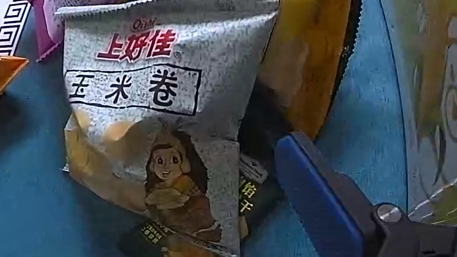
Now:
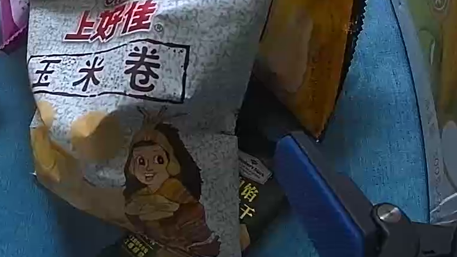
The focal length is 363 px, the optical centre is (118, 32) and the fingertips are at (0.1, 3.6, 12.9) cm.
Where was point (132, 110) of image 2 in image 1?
[154, 120]
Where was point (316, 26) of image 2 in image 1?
[311, 51]
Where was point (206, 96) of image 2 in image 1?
[214, 110]
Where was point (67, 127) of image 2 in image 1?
[101, 133]
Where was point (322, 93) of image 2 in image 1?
[315, 107]
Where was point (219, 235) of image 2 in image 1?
[221, 224]
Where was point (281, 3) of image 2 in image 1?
[279, 34]
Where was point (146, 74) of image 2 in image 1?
[166, 92]
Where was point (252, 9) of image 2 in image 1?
[253, 42]
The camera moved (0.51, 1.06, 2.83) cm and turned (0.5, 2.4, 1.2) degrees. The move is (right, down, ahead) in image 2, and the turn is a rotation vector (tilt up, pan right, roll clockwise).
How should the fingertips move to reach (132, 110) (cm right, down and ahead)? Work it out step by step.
Match in image 1: (154, 120)
Lens distortion: small
Corrected for the turn = (154, 120) rotated by (-0.5, -2.4, -1.2) degrees = (141, 122)
Shift in y = 122 − 110 = 12 px
Pixels from centre = 122 − 32 = 90 px
Depth = (focal length × move down − pixels from centre × move ahead) ÷ shift = (363 × 1.06 − 90 × 2.83) ÷ 12 = (384.78 − 254.7) ÷ 12 = 130.08 ÷ 12 = 10.8 cm
Right of the camera = (x − centre x) × depth ÷ focal length = (132 − 118) × 10.8 ÷ 363 = 0.4 cm
Down from the camera = (y − centre y) × depth ÷ focal length = (110 − 32) × 10.8 ÷ 363 = 2.3 cm
Offset = (right, down, depth) − fingertips = (0.4, 2.3, 10.8) − (0.1, 3.6, 12.9) = (0.3, -1.3, -2.1) cm
Between the fingers? no
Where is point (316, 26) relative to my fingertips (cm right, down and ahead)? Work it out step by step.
Match in image 1: (311, 51)
Lens distortion: too large to triangulate
Depth ≈ 13.3 cm
Right of the camera ≈ 8.1 cm
Down from the camera ≈ -0.2 cm
Offset = (right, down, depth) − fingertips = (8.1, -0.2, 13.3) − (0.1, 3.6, 12.9) = (8.0, -3.8, 0.4) cm
Between the fingers? no
